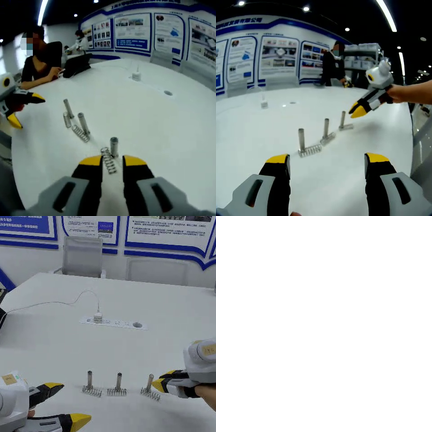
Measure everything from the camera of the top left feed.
The actual distance between the person at <40, 58> and the point at <147, 146> is close to 33.3 inches.
Along the camera's viewing axis, the point at <64, 151> is 6.7 inches out.
The point at <47, 71> and the point at <74, 40> are 164.9 inches apart.
The distance between the lens and the person at <40, 58> is 20.4 inches.
The camera is separated from the point at <184, 161> by 4.9 inches.
The image puts the point at <47, 71> at a depth of 23.7 inches.
Seen from the camera, the point at <120, 131> lies at a depth of 8.1 inches.
